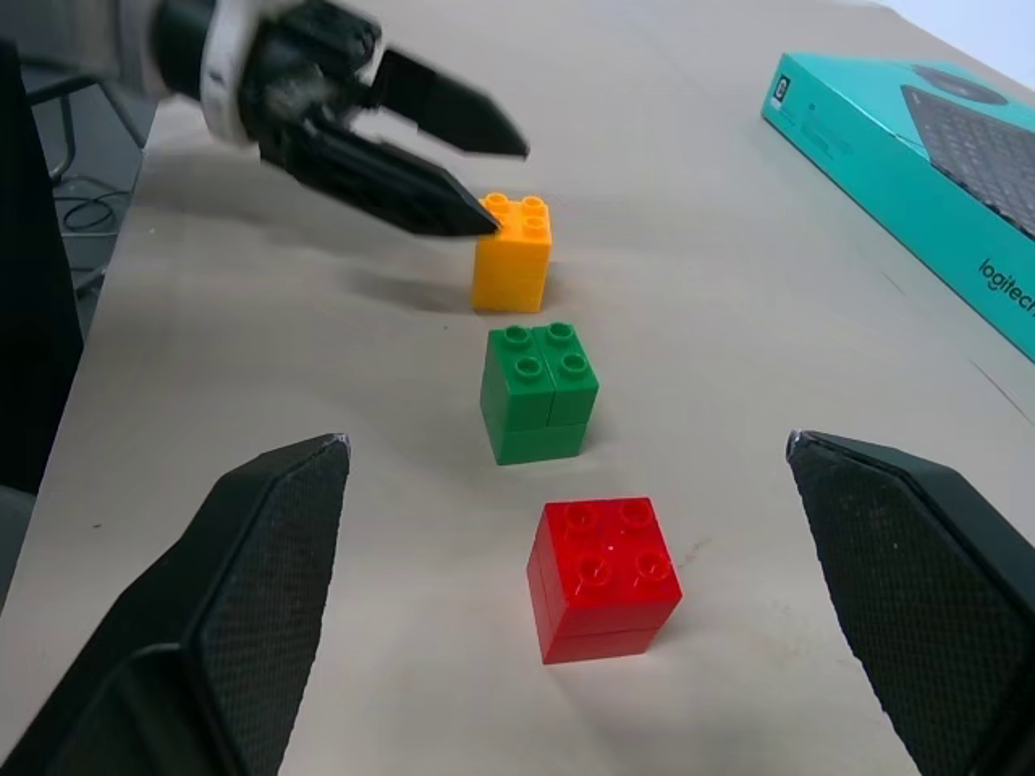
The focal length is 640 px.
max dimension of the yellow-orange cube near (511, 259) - 5 centimeters
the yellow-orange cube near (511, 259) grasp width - 3 centimeters
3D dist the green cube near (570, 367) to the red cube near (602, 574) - 7 centimeters
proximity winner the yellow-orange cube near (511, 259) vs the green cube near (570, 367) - The green cube
